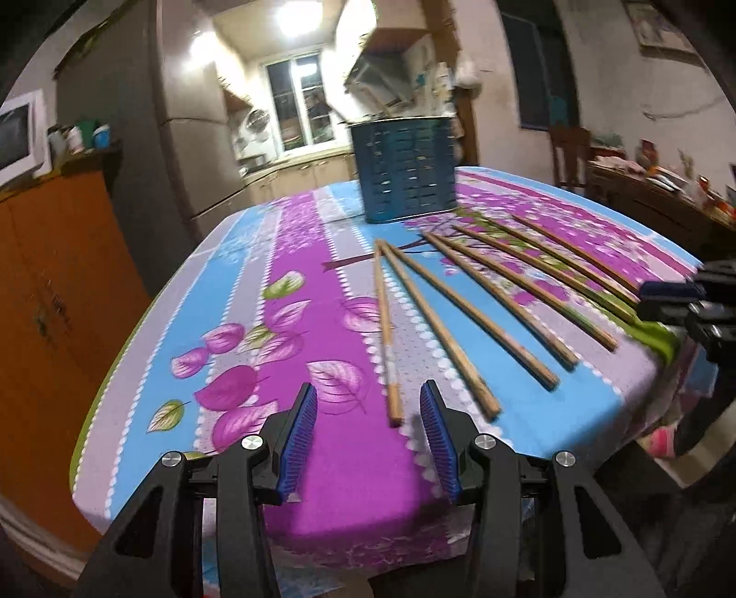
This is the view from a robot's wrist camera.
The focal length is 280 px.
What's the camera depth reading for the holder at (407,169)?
1.1ft
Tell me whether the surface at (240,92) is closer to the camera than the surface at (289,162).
Yes
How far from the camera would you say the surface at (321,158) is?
9.2ft
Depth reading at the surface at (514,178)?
1.9ft
